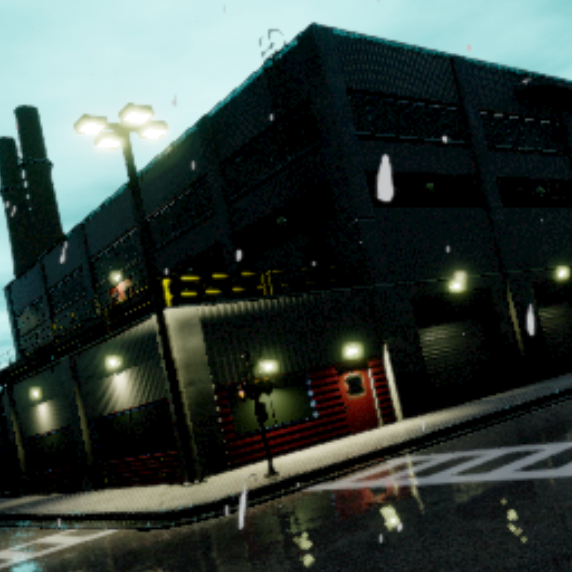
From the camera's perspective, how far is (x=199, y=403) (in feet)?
67.3

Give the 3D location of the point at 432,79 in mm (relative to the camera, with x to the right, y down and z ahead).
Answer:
(6445, -8839, 30761)

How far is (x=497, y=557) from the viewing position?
6695 mm

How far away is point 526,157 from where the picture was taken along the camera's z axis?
110 feet

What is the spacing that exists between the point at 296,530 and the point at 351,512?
0.95m

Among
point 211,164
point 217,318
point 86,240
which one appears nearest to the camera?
point 217,318

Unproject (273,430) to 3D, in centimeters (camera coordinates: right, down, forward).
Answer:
(-28, 447, 2189)

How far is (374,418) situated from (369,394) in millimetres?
861

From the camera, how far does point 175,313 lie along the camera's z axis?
20788mm

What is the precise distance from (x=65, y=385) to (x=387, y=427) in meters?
12.3

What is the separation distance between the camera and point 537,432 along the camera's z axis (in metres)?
15.3

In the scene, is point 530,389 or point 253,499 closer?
point 253,499

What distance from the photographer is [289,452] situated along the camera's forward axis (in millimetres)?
21990

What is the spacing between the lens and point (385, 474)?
1428cm

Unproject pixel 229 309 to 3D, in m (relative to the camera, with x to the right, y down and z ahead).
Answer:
(-1.62, 0.78, 22.07)

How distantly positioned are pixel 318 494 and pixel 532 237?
2248 centimetres

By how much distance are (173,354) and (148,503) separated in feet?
16.0

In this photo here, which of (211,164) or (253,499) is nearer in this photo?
(253,499)

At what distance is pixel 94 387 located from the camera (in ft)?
84.9

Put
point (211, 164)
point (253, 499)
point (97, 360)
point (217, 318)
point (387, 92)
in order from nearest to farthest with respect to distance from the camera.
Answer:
1. point (253, 499)
2. point (217, 318)
3. point (97, 360)
4. point (387, 92)
5. point (211, 164)

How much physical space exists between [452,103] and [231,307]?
15.4m

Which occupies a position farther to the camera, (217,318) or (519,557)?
(217,318)

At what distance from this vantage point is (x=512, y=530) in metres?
7.54
